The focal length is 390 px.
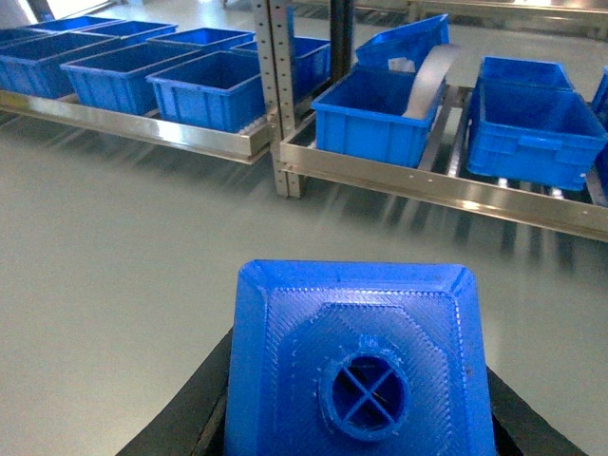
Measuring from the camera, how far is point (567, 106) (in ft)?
4.351

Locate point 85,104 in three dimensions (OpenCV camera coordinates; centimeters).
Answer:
(-93.1, -54.6, 157.8)

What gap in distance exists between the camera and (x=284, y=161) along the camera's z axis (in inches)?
51.83

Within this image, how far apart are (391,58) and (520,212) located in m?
0.799

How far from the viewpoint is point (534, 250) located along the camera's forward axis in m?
1.389

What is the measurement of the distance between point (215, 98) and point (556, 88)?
1177mm

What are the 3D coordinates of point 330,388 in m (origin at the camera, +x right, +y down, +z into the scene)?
(0.003, 0.025, 0.063)

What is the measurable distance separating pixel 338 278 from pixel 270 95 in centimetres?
133.2

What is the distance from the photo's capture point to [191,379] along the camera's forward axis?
74 millimetres

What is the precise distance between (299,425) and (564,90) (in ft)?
5.325

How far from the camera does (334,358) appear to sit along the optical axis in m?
0.064

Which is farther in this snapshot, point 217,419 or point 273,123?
point 273,123

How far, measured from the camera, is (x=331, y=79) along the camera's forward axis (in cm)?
185.4

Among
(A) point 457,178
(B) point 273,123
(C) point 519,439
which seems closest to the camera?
(C) point 519,439

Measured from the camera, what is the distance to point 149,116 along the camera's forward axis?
1.482m

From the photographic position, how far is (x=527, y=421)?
0.214 feet

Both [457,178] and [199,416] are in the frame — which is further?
[457,178]
